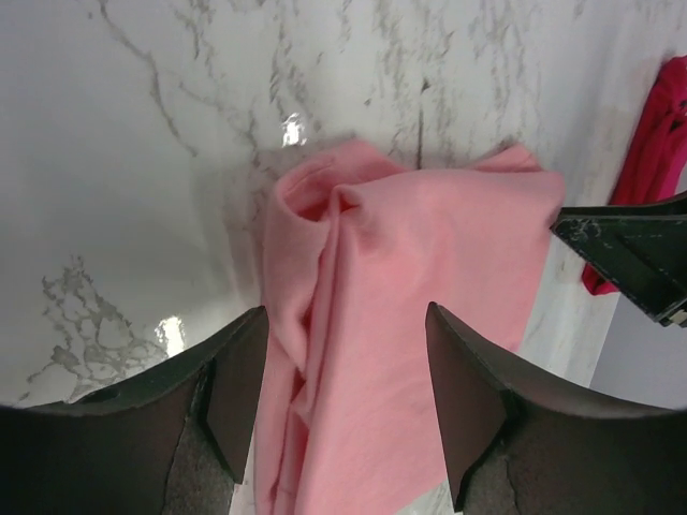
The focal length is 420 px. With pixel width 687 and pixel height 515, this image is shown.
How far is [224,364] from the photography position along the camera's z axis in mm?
92

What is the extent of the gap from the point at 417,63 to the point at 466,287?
12.1cm

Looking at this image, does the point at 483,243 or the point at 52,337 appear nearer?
the point at 52,337

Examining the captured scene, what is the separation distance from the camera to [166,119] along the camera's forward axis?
4.82 inches

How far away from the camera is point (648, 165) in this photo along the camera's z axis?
413 mm

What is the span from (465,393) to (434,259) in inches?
4.54

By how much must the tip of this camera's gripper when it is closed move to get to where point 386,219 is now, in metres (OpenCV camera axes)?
(0.016, -0.034, 0.015)

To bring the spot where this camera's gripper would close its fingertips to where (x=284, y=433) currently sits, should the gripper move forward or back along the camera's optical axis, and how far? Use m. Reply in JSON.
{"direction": "forward", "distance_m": 0.045}

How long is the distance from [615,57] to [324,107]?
0.295m

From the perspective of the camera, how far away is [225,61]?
0.128m

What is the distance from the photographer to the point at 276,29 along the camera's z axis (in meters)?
0.135

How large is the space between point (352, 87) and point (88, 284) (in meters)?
0.116

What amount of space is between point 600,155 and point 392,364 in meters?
0.303

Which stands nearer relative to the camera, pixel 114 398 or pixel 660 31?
pixel 114 398

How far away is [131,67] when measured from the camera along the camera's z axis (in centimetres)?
11.2

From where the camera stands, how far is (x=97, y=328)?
128 millimetres

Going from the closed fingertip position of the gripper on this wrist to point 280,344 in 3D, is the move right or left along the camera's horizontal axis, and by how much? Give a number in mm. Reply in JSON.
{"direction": "left", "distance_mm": 26}

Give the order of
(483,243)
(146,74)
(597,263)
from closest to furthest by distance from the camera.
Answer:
(146,74) → (483,243) → (597,263)

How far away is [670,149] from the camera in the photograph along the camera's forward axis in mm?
403

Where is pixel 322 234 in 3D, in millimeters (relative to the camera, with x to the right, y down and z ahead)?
(-10, -9, 148)

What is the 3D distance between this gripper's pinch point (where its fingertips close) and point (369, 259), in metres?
0.026

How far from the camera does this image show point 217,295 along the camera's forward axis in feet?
0.506

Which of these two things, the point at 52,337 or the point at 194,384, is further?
the point at 52,337

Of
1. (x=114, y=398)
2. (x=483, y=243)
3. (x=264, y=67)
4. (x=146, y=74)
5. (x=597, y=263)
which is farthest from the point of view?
(x=597, y=263)

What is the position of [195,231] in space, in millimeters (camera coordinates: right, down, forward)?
(-51, -9, 140)

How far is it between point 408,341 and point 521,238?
0.106m

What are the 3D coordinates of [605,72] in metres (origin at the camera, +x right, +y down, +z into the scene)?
(0.200, -0.146, 0.325)
